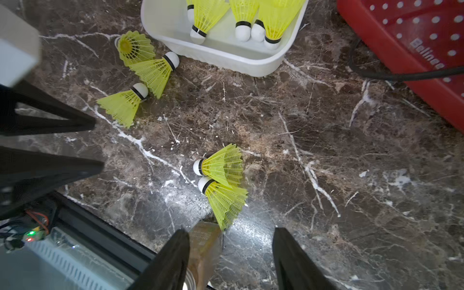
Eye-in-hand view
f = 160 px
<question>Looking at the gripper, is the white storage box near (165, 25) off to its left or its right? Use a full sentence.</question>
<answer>Relative to the gripper, the white storage box near (165, 25) is on the left.</answer>
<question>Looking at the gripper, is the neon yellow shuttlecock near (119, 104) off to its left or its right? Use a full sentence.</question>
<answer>Relative to the gripper, the neon yellow shuttlecock near (119, 104) is on the left.</answer>
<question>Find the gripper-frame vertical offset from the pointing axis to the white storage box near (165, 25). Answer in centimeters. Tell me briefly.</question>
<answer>You'd move 13.7 centimeters up.</answer>
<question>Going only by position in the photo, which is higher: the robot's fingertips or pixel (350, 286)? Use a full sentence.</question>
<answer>In the photo, the robot's fingertips appear higher than pixel (350, 286).</answer>
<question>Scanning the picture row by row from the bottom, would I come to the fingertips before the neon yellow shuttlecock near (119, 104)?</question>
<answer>Yes.</answer>
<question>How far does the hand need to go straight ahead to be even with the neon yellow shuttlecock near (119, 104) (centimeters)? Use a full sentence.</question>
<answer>The approach depth from the fingertips to the neon yellow shuttlecock near (119, 104) is about 21.7 centimeters.</answer>
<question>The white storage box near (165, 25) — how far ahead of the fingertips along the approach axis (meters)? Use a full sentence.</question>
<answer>The along-axis distance from the fingertips to the white storage box near (165, 25) works out to 0.295 meters.</answer>
